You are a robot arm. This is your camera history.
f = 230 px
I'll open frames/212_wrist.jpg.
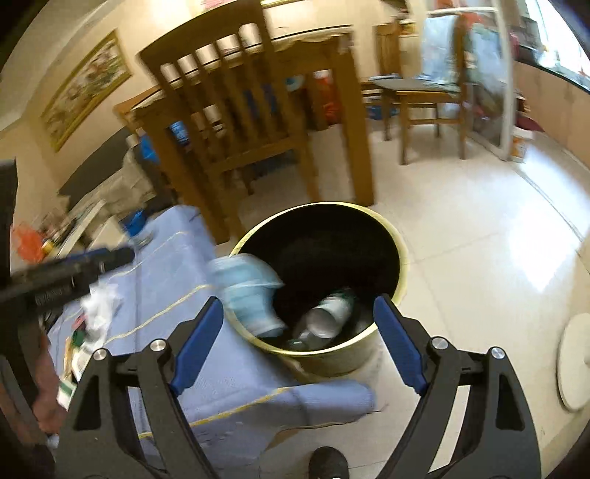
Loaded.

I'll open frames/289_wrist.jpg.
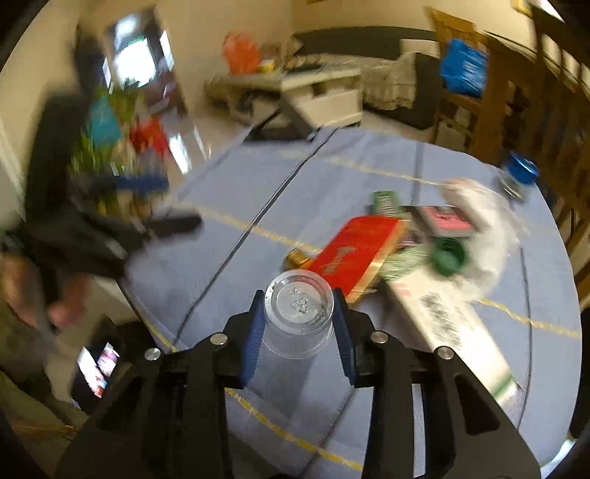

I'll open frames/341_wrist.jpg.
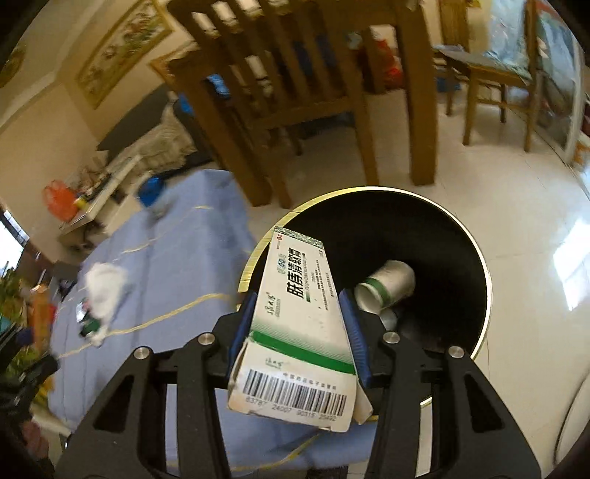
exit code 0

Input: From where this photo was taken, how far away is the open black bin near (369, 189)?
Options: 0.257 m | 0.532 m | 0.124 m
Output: 0.257 m
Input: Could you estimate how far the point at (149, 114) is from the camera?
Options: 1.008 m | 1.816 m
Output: 1.816 m
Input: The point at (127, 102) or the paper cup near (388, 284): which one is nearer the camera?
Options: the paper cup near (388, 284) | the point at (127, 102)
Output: the paper cup near (388, 284)
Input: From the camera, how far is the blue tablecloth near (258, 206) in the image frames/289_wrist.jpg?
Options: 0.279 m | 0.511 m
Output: 0.279 m
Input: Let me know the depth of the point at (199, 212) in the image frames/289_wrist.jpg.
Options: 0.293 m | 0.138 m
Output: 0.293 m
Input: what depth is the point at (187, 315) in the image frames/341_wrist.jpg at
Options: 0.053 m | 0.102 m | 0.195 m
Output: 0.195 m
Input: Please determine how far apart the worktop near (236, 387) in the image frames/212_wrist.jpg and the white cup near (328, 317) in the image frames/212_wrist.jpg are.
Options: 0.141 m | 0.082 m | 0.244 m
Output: 0.244 m
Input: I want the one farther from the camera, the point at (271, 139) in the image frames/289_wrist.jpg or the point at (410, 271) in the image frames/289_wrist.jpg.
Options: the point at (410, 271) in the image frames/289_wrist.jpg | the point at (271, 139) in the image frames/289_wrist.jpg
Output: the point at (271, 139) in the image frames/289_wrist.jpg
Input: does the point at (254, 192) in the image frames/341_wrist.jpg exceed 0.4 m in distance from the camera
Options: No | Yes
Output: Yes
